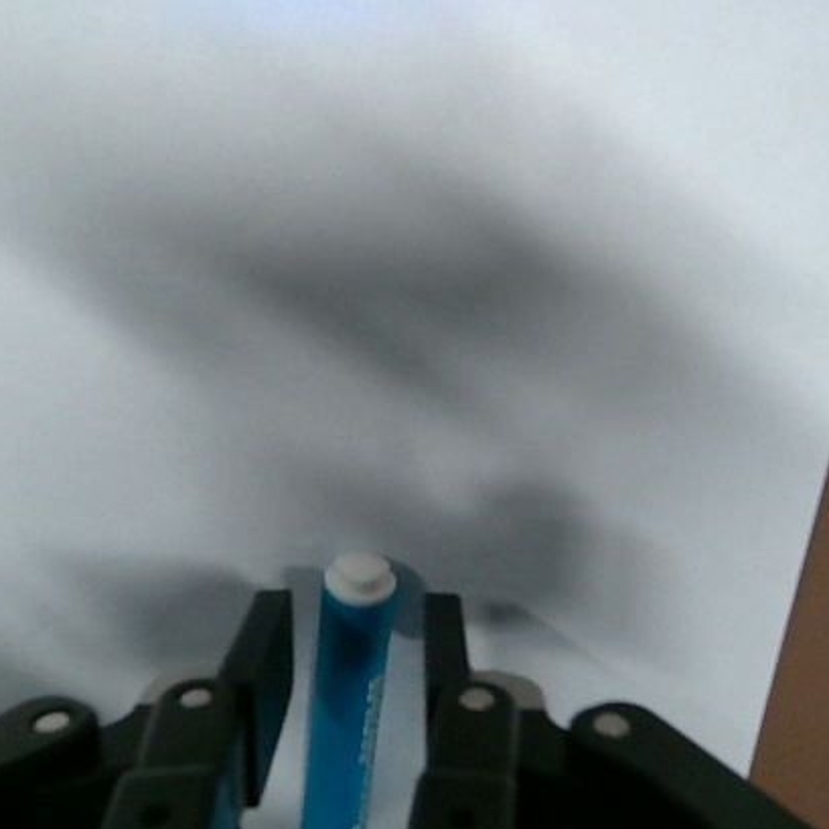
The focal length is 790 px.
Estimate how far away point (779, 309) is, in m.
0.16
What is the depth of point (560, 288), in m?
0.16
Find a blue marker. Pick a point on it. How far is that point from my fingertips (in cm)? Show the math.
Where the fingertips would meet: at (362, 643), depth ≈ 16.4 cm
Blue marker: at (341, 700), depth ≈ 16.5 cm
Ahead = object depth − fingertip depth = 16.5 − 16.4 = 0.1 cm
Right of the fingertips ≈ -0.5 cm
Down from the fingertips ≈ 1.3 cm
Straight-line distance = √(ahead² + right² + down²) = √(0.1² + (-0.5)² + 1.3²) = 1.4 cm
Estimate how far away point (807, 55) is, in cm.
14.4
